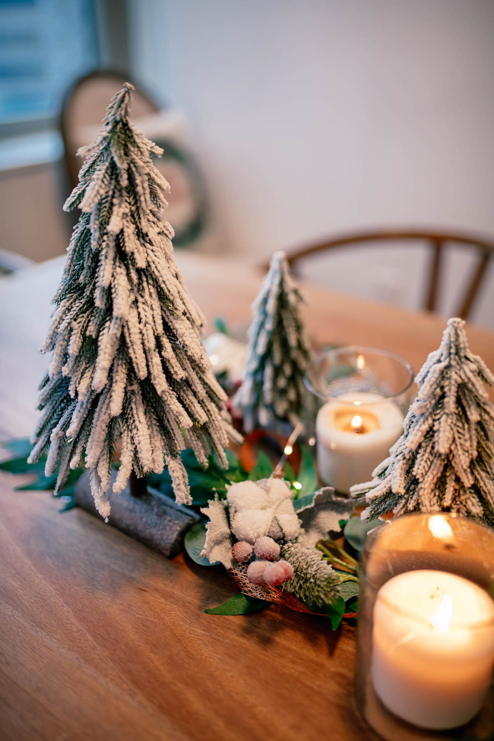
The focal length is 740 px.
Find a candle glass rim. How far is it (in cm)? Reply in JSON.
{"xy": [364, 349], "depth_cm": 65.5}
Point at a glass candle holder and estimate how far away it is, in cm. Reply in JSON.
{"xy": [355, 411], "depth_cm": 60.9}
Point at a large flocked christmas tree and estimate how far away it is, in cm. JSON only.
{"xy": [124, 332], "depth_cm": 48.8}
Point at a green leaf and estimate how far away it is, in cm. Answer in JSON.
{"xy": [238, 605], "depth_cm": 51.3}
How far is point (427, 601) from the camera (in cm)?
45.1
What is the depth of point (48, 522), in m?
0.592
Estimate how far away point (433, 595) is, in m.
0.454
